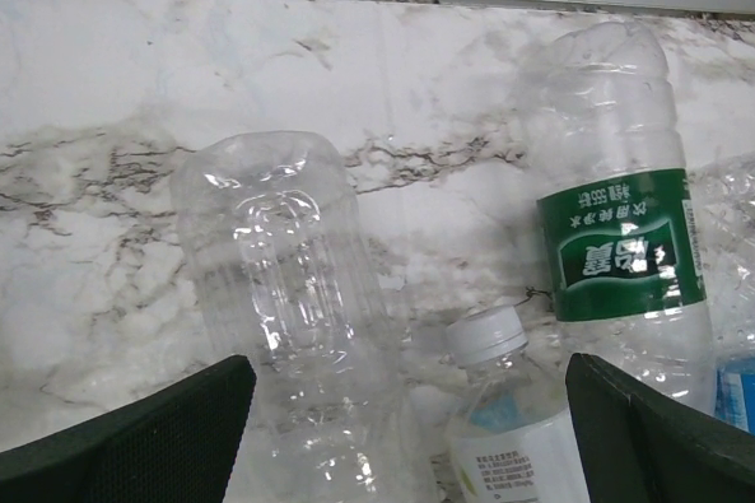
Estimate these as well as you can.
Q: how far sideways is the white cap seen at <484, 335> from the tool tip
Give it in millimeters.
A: right: 27mm
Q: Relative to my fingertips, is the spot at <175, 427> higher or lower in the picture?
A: lower
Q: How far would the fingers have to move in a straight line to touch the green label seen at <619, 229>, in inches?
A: 4.5in
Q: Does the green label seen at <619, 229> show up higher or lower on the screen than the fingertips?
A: higher
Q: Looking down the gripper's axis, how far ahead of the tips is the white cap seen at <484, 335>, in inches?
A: 1.7in
